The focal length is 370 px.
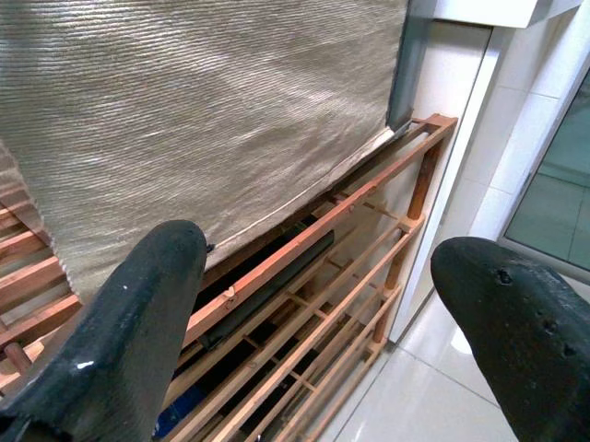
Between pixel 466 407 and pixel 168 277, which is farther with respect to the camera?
pixel 466 407

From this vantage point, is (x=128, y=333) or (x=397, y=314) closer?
(x=128, y=333)

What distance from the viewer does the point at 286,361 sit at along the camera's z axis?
0.408m

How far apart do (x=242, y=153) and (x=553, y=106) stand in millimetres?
906

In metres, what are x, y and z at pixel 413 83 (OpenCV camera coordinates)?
(0.128, -0.145, 0.401)

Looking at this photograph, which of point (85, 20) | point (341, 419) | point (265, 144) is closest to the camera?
point (85, 20)

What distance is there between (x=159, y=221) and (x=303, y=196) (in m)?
0.125

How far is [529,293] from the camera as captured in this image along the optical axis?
66mm

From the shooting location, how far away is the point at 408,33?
335 millimetres

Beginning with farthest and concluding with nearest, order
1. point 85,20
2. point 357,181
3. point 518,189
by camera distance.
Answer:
point 518,189, point 357,181, point 85,20

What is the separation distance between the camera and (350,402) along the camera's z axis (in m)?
0.798

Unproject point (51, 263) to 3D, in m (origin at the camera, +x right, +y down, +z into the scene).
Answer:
(-0.172, 0.034, 0.255)

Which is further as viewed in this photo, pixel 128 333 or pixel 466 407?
pixel 466 407

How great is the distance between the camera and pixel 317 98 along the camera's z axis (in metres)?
0.252

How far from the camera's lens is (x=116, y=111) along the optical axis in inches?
6.01

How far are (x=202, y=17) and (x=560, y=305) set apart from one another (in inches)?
6.66

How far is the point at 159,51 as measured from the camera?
0.154 m

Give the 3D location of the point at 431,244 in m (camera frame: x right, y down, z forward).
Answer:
(0.243, 0.052, 0.658)

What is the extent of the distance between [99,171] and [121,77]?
0.137 feet

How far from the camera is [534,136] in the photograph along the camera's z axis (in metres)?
0.877

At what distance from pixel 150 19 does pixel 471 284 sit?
151 millimetres

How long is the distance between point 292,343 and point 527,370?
407 mm

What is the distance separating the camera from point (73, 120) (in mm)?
144
